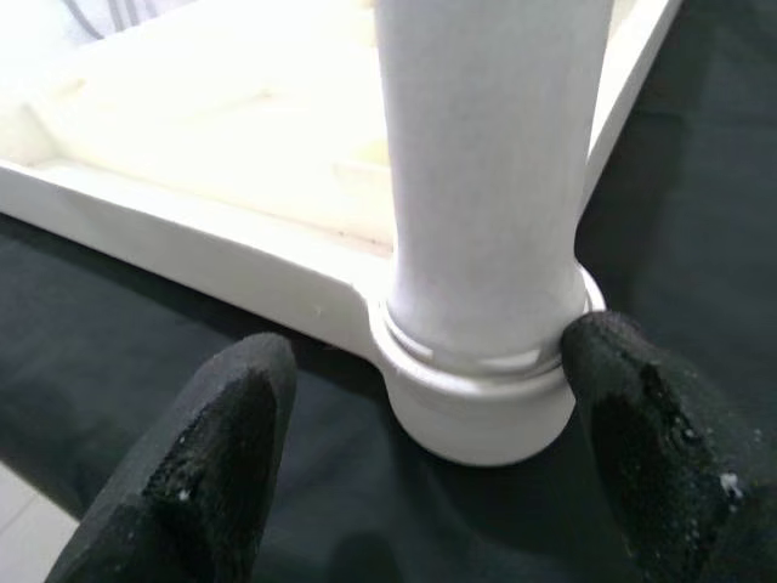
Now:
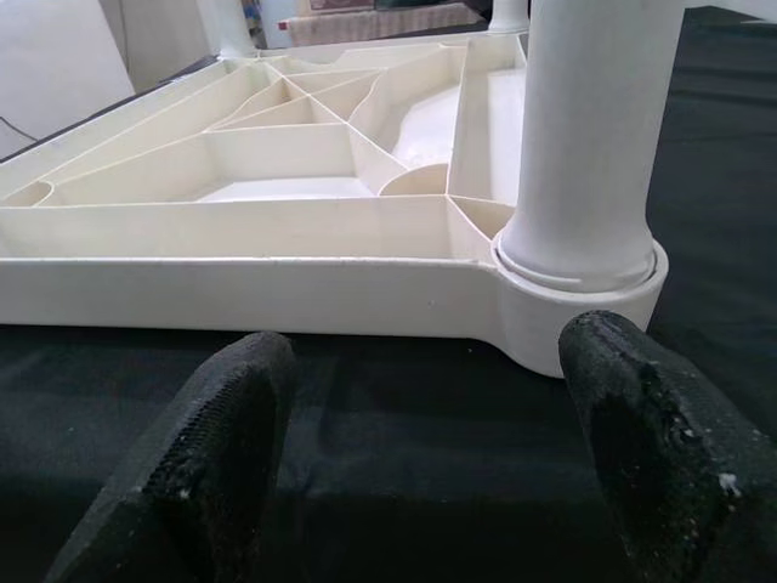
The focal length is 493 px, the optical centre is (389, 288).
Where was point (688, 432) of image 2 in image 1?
on the gripper
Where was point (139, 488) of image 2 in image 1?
on the gripper
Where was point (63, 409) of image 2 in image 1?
out of view
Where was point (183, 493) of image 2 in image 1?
on the gripper
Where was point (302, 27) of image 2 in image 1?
out of view
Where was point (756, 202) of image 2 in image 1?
out of view
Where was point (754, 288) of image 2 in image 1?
hidden
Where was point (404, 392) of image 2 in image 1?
hidden
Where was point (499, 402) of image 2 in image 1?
hidden
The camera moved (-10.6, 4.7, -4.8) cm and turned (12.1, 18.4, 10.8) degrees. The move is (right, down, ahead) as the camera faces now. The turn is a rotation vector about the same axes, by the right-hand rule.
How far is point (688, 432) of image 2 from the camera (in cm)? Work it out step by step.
In image 1: it moves with the camera, so can't triangulate
Depth by eye ≈ 6.3 cm
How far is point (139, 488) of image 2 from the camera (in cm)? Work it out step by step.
In image 1: it moves with the camera, so can't triangulate
Depth by eye ≈ 5.7 cm
